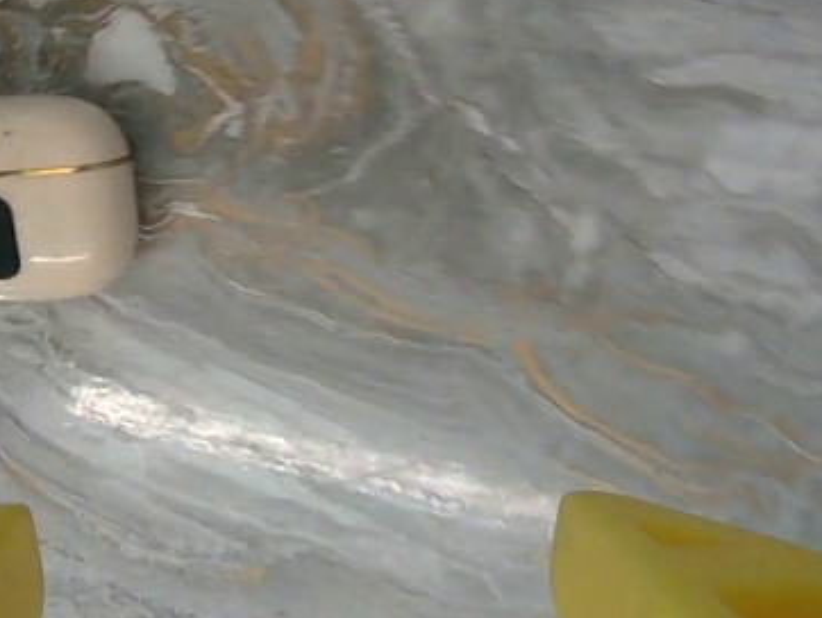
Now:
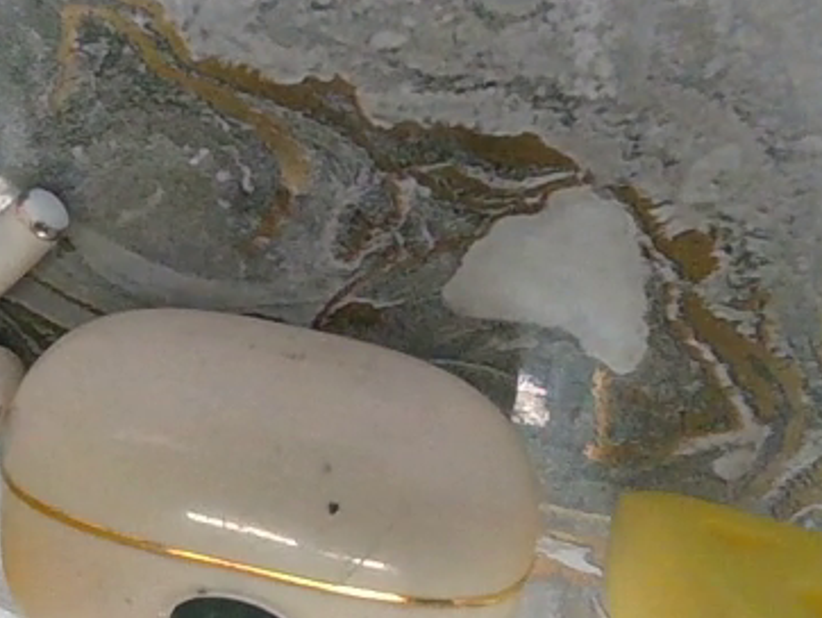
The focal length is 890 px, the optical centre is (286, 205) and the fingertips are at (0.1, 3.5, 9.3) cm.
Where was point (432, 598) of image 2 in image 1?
[57, 167]
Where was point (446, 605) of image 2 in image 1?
[66, 172]
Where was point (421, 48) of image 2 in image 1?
out of view
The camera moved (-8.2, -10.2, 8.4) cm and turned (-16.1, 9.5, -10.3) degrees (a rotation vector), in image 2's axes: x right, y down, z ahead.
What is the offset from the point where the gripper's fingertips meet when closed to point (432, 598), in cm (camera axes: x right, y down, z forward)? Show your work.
Same point in image 1: (57, 167)
Lens distortion: small
Without the rotation = (57, 167) rotated by (16.1, -9.5, 10.3) degrees = (-93, -165)
Shift in y = -165 - 598 = -763 px
Pixels from centre = -165 - 205 = -370 px
Depth = (focal length × move down - pixels from centre × move ahead) / shift = (890 × (-10.2) - (-370) × 8.4) / (-763) = (-9078 - (-3108)) / (-763) = -5970 / (-763) = 7.8 cm
Right of the camera = (x - centre x) × depth / focal length = (432 - 286) × 7.8 / 890 = 1.3 cm
Down from the camera = (y - centre y) × depth / focal length = (598 - 205) × 7.8 / 890 = 3.4 cm
From the fingertips = (right, down, depth) - fingertips = (1.3, 3.4, 7.8) - (0.1, 3.5, 9.3) = (1.2, -0.1, -1.5) cm
Between the fingers? yes
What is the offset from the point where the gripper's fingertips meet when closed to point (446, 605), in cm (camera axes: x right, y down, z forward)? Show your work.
Same point in image 1: (66, 172)
Lens distortion: small
Without the rotation = (66, 172) rotated by (16.1, -9.5, 10.3) degrees = (-83, -156)
Shift in y = -156 - 605 = -761 px
Pixels from centre = -156 - 205 = -361 px
Depth = (focal length × move down - pixels from centre × move ahead) / shift = (890 × (-10.2) - (-361) × 8.4) / (-761) = (-9078 - (-3032.4)) / (-761) = -6045.6 / (-761) = 7.9 cm
Right of the camera = (x - centre x) × depth / focal length = (446 - 286) × 7.9 / 890 = 1.4 cm
Down from the camera = (y - centre y) × depth / focal length = (605 - 205) × 7.9 / 890 = 3.6 cm
From the fingertips = (right, down, depth) - fingertips = (1.4, 3.6, 7.9) - (0.1, 3.5, 9.3) = (1.3, 0.1, -1.4) cm
Between the fingers? yes
